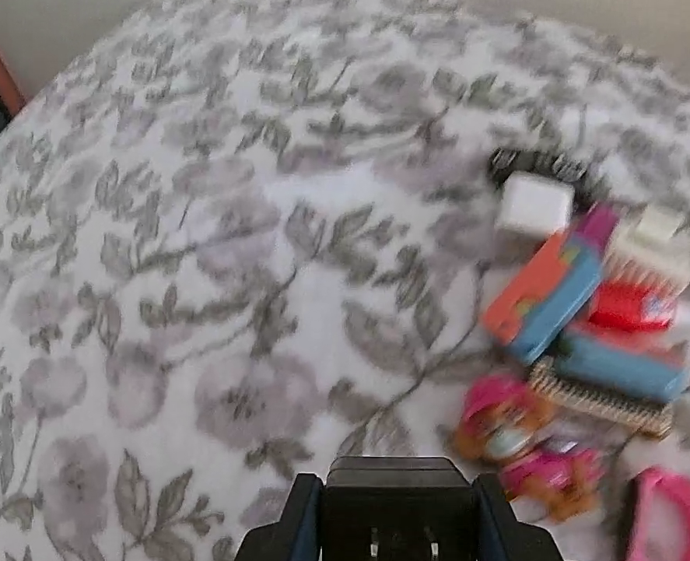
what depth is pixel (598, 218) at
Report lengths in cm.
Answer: ~27.5 cm
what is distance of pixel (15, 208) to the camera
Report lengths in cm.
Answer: ~41.0 cm
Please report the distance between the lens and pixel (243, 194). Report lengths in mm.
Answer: ~324 mm
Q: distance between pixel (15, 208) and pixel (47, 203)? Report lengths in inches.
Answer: ~2.3 in
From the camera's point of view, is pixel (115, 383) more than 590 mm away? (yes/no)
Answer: No
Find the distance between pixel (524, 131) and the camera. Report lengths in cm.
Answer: ~33.5 cm
